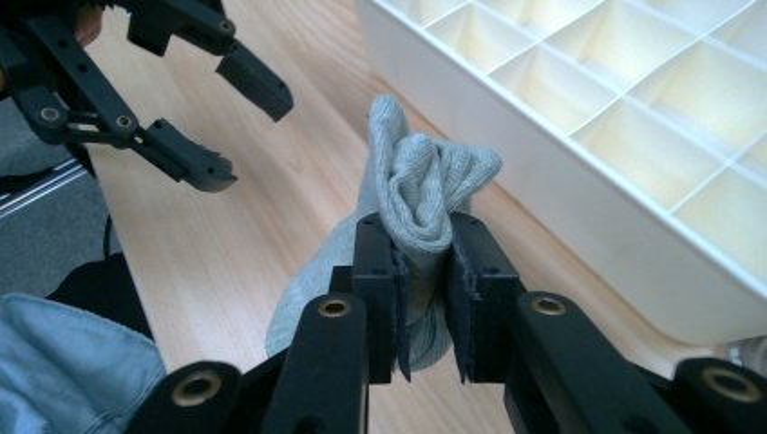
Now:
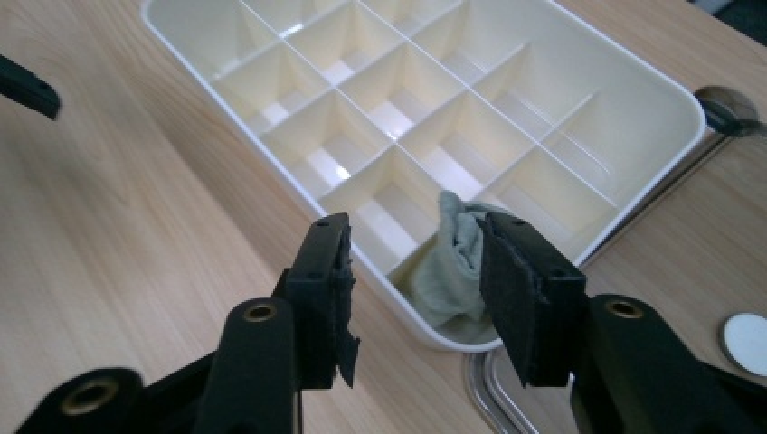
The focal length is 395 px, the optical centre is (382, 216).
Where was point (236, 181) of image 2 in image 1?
hidden
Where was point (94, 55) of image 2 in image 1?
[262, 37]
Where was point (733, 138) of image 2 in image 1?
out of view
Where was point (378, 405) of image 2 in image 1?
hidden
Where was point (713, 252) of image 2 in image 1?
out of view
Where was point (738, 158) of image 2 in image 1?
out of view
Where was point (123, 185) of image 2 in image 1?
[295, 153]
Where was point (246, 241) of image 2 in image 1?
hidden
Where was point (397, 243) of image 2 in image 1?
hidden
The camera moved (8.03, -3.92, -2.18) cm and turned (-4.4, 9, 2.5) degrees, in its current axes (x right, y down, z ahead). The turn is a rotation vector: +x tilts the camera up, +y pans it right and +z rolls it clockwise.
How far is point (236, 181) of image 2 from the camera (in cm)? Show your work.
Match in image 1: hidden, so can't triangulate
Estimated depth ≈ 28.1 cm
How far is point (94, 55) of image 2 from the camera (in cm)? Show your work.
Match in image 1: (262, 37)
Lens distortion: small
Corrected for the turn = (262, 37) rotated by (4.4, -9, -2.5) degrees = (174, -7)
Disparity in x = 174 − 94 = 80 px
Pixels from centre = 174 − 382 = -208 px
Depth = (focal length × move right − pixels from centre × move ahead) ÷ disparity = (395 × 8.03 − (-208) × (-2.18)) ÷ 80 = (3171.85 − 453.44) ÷ 80 = 2718.41 ÷ 80 = 34.0 cm
